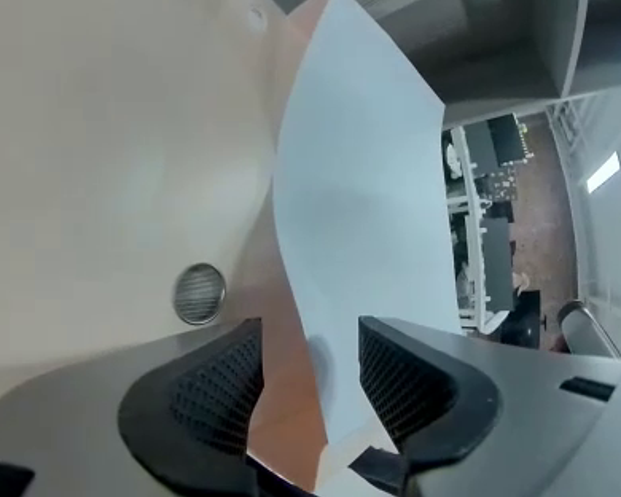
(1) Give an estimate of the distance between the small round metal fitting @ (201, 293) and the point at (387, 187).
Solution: 14.7 centimetres
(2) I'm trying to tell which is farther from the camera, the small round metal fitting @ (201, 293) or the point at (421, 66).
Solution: the point at (421, 66)
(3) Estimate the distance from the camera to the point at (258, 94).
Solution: 13.3 centimetres
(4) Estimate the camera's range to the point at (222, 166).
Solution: 11.6 centimetres
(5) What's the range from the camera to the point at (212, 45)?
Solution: 10.4 centimetres
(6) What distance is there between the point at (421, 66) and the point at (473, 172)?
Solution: 207.9 centimetres
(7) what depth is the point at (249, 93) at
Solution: 12.8 centimetres
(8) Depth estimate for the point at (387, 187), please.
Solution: 17.6 centimetres
